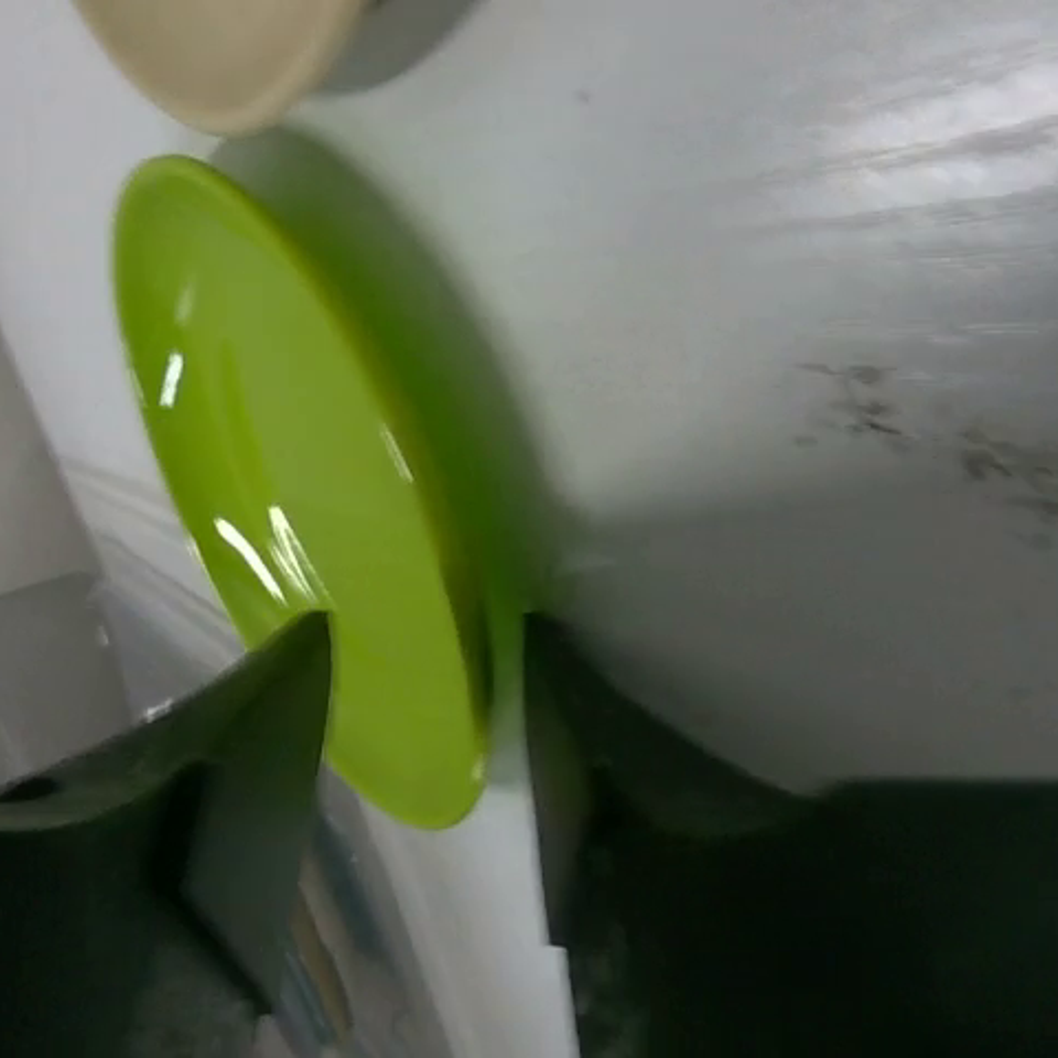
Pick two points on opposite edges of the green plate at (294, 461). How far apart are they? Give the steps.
Actual size ≈ 14.0 cm
Edges: (154, 159), (457, 820)
Size in the image = √((457 - 154)² + (820 - 159)²) = 727 px
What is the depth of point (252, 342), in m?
0.19
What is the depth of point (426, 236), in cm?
13.4
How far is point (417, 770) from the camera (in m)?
0.19
